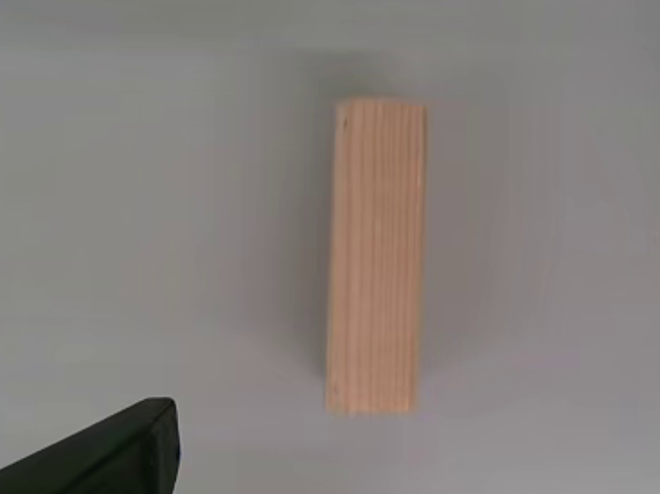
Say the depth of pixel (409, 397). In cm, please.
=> 26.9 centimeters
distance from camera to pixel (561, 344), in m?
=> 0.328 meters
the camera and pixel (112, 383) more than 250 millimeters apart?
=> yes
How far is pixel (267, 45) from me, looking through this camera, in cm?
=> 34.2 centimeters
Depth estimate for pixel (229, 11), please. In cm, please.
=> 34.4 centimeters
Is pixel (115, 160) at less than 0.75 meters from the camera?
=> yes
